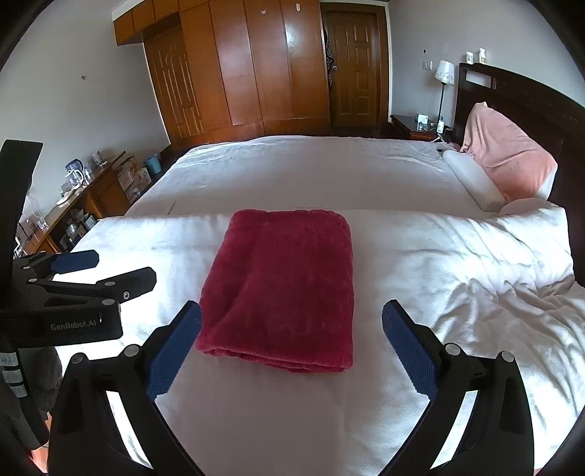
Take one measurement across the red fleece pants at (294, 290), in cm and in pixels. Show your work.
Physical span ≈ 26.5 cm
Edges: (202, 288), (354, 292)
Apparent span = sqrt((354 - 202)^2 + (292 - 288)^2) = 152 px
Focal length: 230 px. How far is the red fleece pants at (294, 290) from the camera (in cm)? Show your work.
Depth = focal length * physical span / apparent span = 230 * 26.5 / 152 = 40.1 cm
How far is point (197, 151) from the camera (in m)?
1.428
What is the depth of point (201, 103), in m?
2.157
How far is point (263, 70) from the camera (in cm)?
186.6
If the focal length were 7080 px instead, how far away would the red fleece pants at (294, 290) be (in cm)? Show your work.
Depth = focal length * physical span / apparent span = 7080 * 26.5 / 152 = 1234.3 cm
